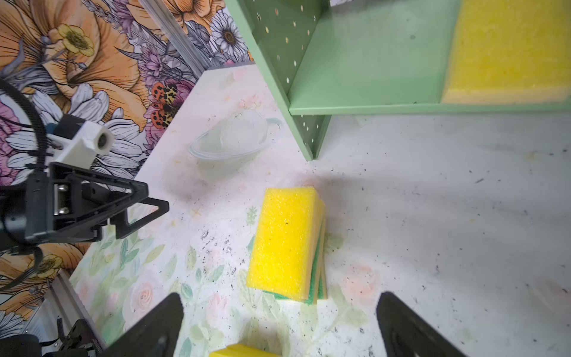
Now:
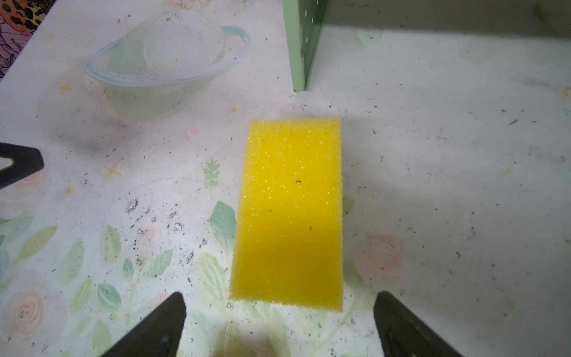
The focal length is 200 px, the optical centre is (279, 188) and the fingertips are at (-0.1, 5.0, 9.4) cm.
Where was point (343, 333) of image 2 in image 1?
[328, 338]
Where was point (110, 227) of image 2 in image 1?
[192, 247]
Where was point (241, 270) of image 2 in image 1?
[250, 279]
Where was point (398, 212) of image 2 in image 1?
[377, 250]
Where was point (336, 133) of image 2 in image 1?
[310, 196]
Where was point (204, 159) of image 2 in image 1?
[248, 206]
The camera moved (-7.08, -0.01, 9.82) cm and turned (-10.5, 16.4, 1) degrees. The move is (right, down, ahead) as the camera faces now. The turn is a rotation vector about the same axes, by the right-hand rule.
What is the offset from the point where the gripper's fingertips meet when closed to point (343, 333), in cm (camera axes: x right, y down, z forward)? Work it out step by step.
In image 1: (328, 338)
Lens distortion: small
Corrected for the turn = (328, 338) rotated by (10.5, -16.4, -1) degrees = (270, 284)
Shift in x = 270 - 343 = -73 px
Pixels from centre = 270 - 279 = -9 px
Depth = (focal length × move right - pixels from centre × move ahead) / shift = (200 × (-7.08) - (-9) × 9.82) / (-73) = (-1416 - (-88.38)) / (-73) = -1327.62 / (-73) = 18.2 cm
Right of the camera ≈ 5.8 cm
Down from the camera ≈ 12.3 cm
Offset = (right, down, depth) - fingertips = (5.8, 12.3, 18.2) - (-0.1, 5.0, 9.4) = (5.9, 7.3, 8.8) cm
Is that point where the fingertips would close? no
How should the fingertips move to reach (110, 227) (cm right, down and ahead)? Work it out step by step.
In image 1: (192, 247)
Lens distortion: small
Corrected for the turn = (192, 247) rotated by (10.5, -16.4, -1) degrees = (119, 218)
Shift in x = 119 - 110 = 9 px, too small to triangulate
Estimated depth ≈ 24.4 cm
Right of the camera ≈ -20.6 cm
Down from the camera ≈ 4.4 cm
Offset = (right, down, depth) - fingertips = (-20.6, 4.4, 24.4) - (-0.1, 5.0, 9.4) = (-20.5, -0.6, 15.0) cm
Is that point where the fingertips would close? no
